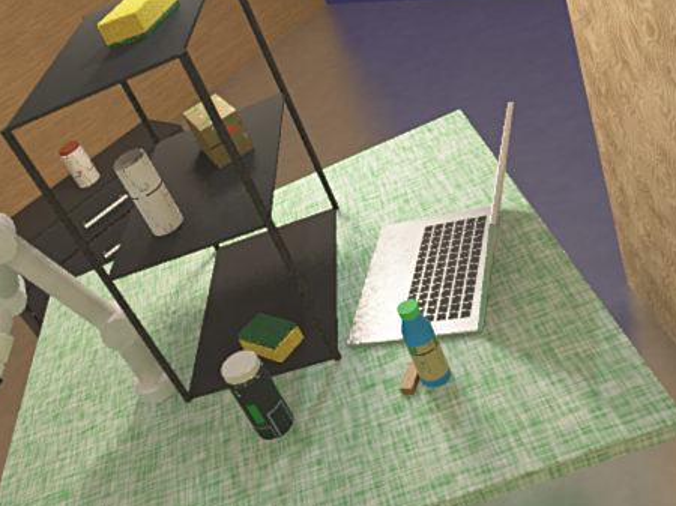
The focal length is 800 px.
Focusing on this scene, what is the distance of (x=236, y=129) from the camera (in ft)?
4.46

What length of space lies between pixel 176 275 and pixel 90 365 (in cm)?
27.9

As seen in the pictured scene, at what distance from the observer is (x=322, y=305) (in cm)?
142.2

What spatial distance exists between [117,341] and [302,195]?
24.68 inches

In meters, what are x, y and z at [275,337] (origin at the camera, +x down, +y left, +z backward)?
(0.141, 0.105, -1.334)

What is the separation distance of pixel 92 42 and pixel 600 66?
1.01 metres

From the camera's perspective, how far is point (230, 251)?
1700 mm

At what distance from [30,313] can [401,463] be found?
1.68 metres

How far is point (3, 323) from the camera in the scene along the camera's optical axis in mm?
1316

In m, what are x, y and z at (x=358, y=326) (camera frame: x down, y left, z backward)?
(0.122, -0.032, -1.327)

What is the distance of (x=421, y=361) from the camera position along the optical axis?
1.14 meters

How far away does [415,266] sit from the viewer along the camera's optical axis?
1.40 meters

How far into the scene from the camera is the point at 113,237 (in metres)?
2.52

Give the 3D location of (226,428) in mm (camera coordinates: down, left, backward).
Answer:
(281, 179, -1259)

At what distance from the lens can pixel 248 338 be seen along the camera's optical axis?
135.9 cm

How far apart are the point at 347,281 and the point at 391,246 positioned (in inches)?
3.97

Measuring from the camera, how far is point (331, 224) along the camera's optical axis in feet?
5.36
